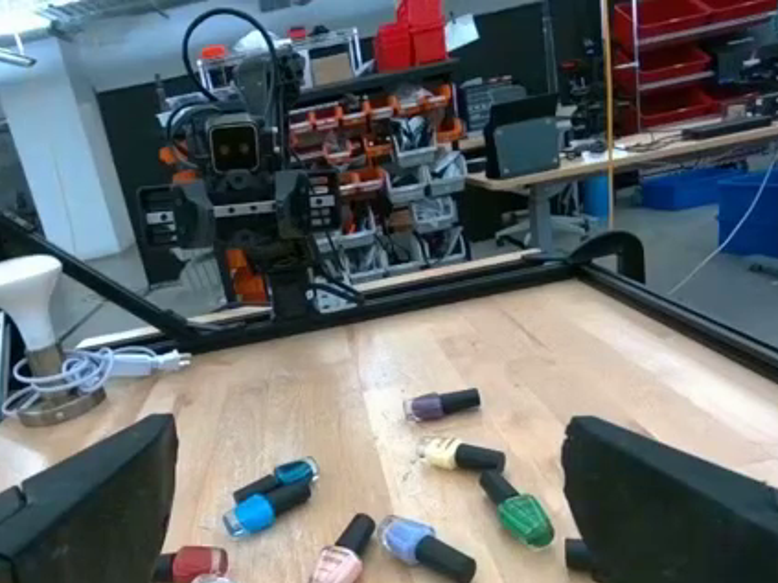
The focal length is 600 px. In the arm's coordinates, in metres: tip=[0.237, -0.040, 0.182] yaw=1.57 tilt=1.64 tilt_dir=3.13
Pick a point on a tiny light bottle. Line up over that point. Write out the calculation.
Tiny light bottle: pixel (339, 561)
Going straight down, the gripper lands: below the picture
Gap right in the picture ≈ -0.023 m
Gap up in the picture ≈ 0.185 m
Picture right, in the arm's axes = (cos(yaw), sin(yaw)) = (cos(1.57), sin(1.57)) = (0.001, 1.000)
Picture up, in the arm's axes = (-sin(yaw), cos(yaw)) = (-1.000, 0.001)
Move = gap right × picture right + gap up × picture up = -0.023 × (0.001, 1.000) + 0.185 × (-1.000, 0.001) = (-0.185, -0.023) m
Goal = tip + move = (0.237, -0.040) + (-0.185, -0.023) = (0.052, -0.063) m
Length of the move = √((-0.185)² + (-0.023)²) = 0.186 m
Lined up before the move (within 0.02 m)? 0.186 ≥ 0.02, so no
